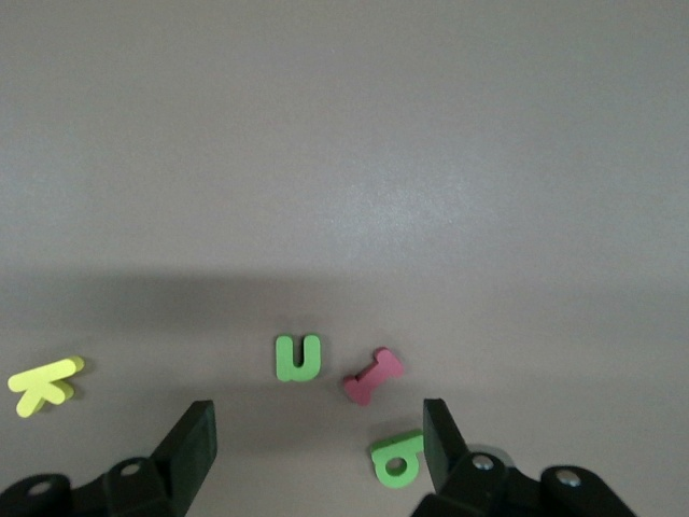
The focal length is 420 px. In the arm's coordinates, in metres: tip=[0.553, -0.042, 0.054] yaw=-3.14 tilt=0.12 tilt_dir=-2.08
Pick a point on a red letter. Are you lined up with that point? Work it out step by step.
Red letter: at (374, 376)
Where the gripper would land: (319, 372)
Error right in the image ~ 0.028 m
Error up in the image ~ -0.003 m
Image right, in the arm's axes = (cos(yaw), sin(yaw)) = (cos(-3.14), sin(-3.14)) = (-1.000, -0.002)
Image up, in the arm's axes = (-sin(yaw), cos(yaw)) = (0.002, -1.000)
Move = error right * image right + error up * image up = 0.028 * (-1.000, -0.002) + (-0.003) * (0.002, -1.000) = (-0.028, 0.003) m
New position = tip + move = (0.553, -0.042) + (-0.028, 0.003) = (0.525, -0.039) m
Distance to move = sqrt((-0.028)**2 + 0.003**2) = 0.028 m
Lined up (within 0.02 m)? 0.028 >= 0.02, so no
